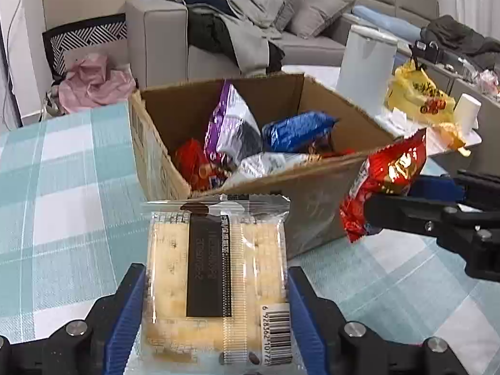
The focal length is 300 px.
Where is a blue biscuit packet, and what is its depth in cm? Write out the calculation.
Position in the image: (289, 135)
Edge pixels: (295, 116), (304, 147)
Size in pixels = √((304 − 295)² + (147 − 116)²) = 32 px
Real size ≈ 2.9 cm
Depth = focal length × real size / size in pixels = 300 × 2.9 / 32 = 27.2 cm
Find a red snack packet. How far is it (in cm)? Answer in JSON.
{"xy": [390, 169], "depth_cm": 14.0}
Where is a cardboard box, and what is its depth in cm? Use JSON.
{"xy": [166, 115], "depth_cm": 28.3}
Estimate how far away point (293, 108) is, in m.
0.342
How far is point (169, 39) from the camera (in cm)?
109.3
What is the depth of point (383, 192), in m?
0.142
